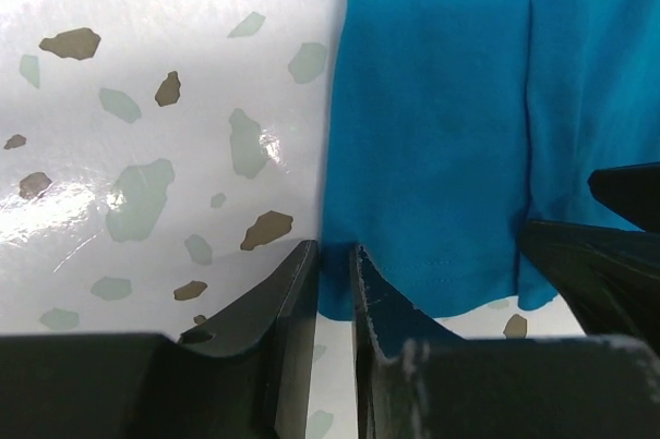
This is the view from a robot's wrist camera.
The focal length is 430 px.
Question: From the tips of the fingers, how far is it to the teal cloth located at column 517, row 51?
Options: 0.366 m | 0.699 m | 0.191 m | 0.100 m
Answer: 0.100 m

